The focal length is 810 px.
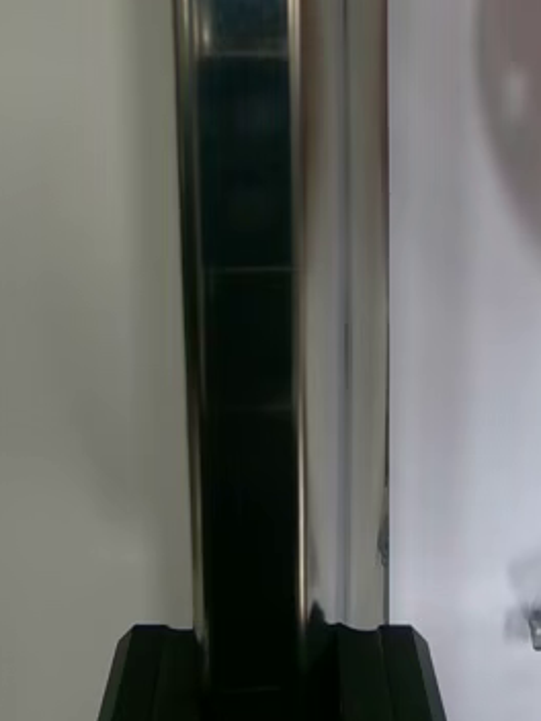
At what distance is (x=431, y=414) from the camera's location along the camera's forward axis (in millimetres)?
116

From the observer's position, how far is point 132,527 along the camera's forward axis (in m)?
0.124

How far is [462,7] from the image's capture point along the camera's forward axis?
100 mm

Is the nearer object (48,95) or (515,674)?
(48,95)

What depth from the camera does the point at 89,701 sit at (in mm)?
134

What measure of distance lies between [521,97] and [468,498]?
0.185 ft

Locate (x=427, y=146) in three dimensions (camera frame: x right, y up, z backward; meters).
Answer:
(0.021, 0.029, -0.105)

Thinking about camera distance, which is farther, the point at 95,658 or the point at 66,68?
the point at 95,658

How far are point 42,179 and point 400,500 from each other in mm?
68

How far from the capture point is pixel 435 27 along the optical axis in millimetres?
100

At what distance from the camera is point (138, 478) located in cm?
12.1

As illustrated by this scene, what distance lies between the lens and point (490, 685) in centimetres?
12.7

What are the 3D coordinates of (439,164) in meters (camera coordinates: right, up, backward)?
(0.023, 0.026, -0.106)

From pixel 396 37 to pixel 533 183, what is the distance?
1.05 inches

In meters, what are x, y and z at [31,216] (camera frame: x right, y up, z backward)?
(-0.033, 0.020, -0.110)

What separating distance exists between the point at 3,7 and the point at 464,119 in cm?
6.3

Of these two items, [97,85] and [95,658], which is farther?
[95,658]

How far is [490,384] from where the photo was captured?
0.114 metres

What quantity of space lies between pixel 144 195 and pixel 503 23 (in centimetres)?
5.3

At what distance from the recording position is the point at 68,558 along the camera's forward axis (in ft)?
0.414
